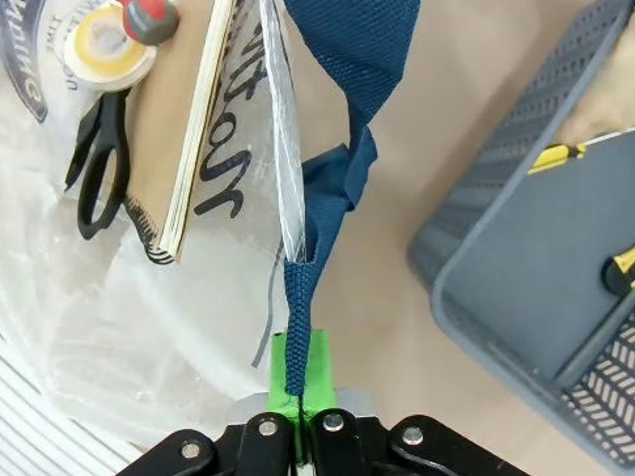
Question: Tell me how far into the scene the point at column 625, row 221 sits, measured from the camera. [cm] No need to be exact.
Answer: The estimated depth of the point at column 625, row 221 from the camera is 33 cm.

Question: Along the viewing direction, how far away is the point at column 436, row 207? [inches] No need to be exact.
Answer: The estimated depth of the point at column 436, row 207 from the camera is 14 in.

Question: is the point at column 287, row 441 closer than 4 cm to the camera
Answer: no

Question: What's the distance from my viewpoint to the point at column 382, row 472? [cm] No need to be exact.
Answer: From the viewpoint of this photo, the point at column 382, row 472 is 9 cm away.

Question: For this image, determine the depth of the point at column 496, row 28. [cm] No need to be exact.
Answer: The point at column 496, row 28 sits 34 cm from the camera.

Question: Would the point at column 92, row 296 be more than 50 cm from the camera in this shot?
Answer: no

